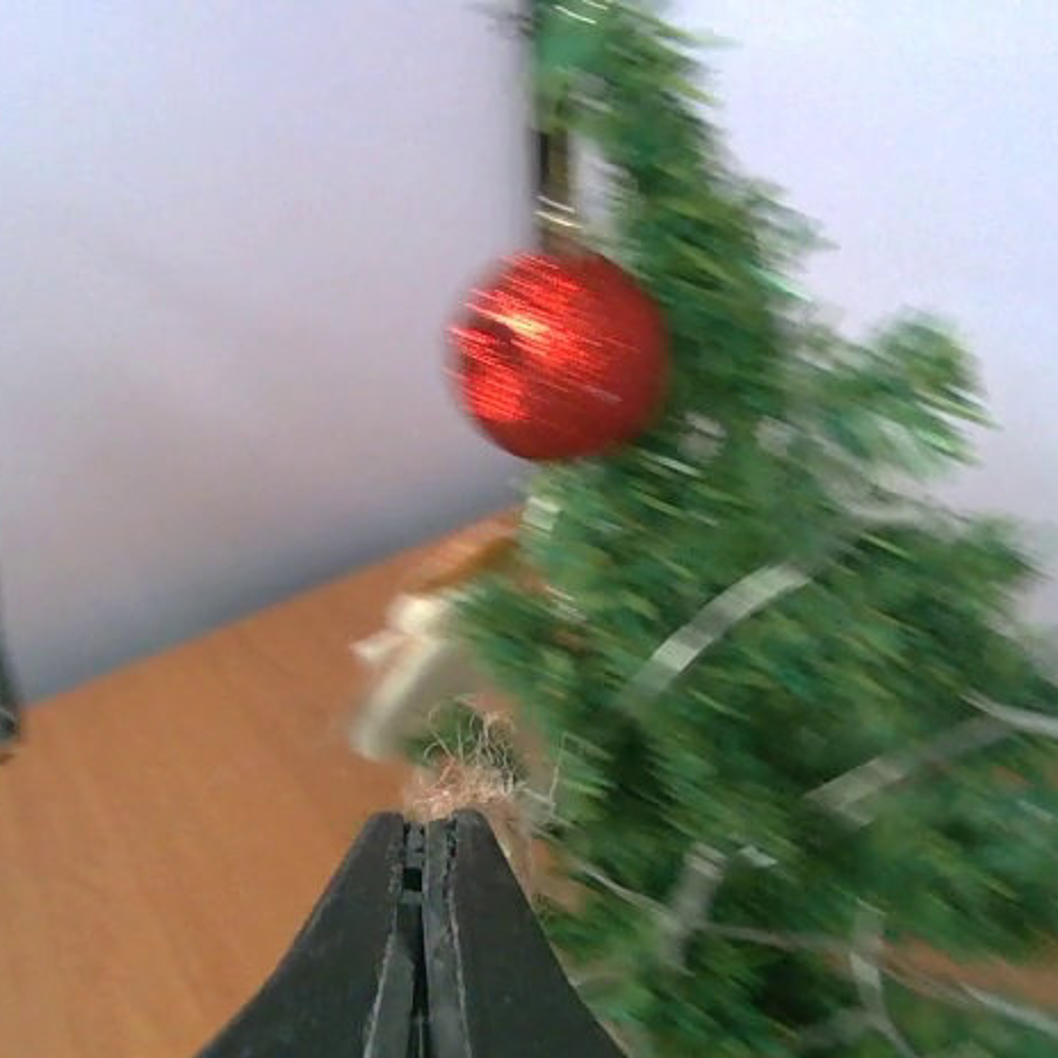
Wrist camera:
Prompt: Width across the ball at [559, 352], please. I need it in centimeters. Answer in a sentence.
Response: From the image, the width of the ball at [559, 352] is estimated at 4.8 cm.

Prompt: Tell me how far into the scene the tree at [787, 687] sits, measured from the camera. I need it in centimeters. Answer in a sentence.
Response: In this image, the depth of the tree at [787, 687] is roughly 22.2 cm.

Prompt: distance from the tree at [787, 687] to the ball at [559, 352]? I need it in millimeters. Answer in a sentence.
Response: Taking depth into account, the tree at [787, 687] and the ball at [559, 352] are 105 mm apart.

